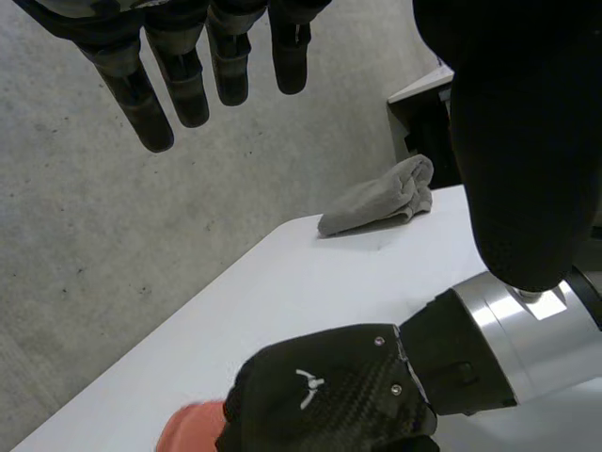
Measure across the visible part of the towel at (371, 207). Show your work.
Real size ≈ 23.4 cm
Opposite edges: (322, 233), (430, 178)
Apparent size = √((430 - 322)² + (233 - 178)²) = 121 px
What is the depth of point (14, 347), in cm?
53.7
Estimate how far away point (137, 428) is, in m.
0.437
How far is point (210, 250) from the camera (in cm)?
83.3
